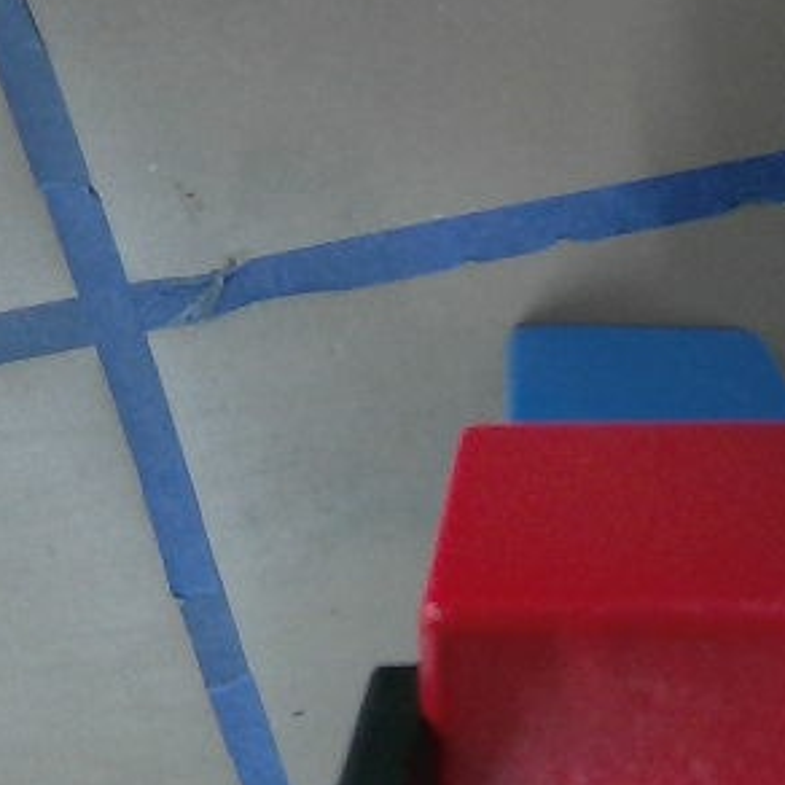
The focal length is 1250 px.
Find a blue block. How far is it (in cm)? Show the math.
Location: (573, 372)
Endpoints: (509, 373), (778, 373)
Apparent size = 778 - 509 = 269 px
Actual size ≈ 4.7 cm
Depth = focal length · actual size / apparent size = 1250 · 4.7 / 269 = 21.8 cm
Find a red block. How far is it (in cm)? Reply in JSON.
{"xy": [657, 614], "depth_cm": 13.8}
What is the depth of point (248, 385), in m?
0.243
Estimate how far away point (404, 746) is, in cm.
13.3
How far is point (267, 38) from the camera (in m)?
0.222
